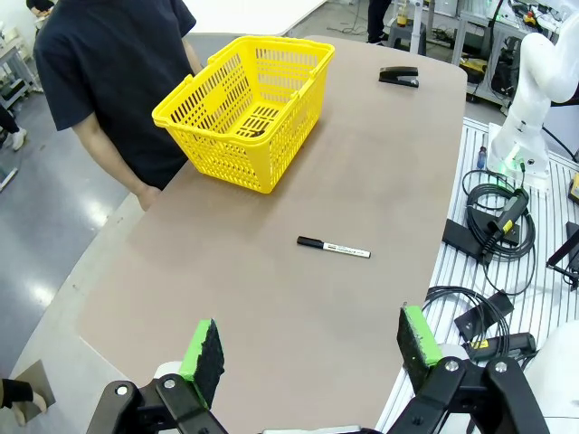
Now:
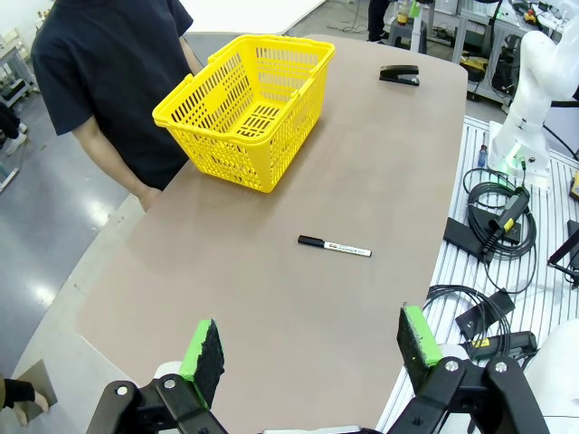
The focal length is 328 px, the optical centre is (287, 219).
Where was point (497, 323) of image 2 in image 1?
[496, 324]
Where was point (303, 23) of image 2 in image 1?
[303, 25]
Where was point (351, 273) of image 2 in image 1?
[350, 274]
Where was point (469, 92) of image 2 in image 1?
[468, 94]
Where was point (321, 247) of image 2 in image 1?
[320, 248]
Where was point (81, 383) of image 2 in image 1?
[80, 384]
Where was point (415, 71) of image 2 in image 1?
[415, 73]
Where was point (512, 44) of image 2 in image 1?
[511, 46]
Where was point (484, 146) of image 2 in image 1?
[483, 148]
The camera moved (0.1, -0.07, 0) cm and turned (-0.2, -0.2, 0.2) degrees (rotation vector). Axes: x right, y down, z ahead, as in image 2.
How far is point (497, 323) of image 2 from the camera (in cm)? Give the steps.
Match in image 1: (496, 324)
Lens distortion: too large to triangulate
Estimated depth ≈ 59.0 cm
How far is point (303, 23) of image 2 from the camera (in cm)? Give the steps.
Match in image 1: (303, 25)
Lens distortion: too large to triangulate
Estimated depth ≈ 314.7 cm
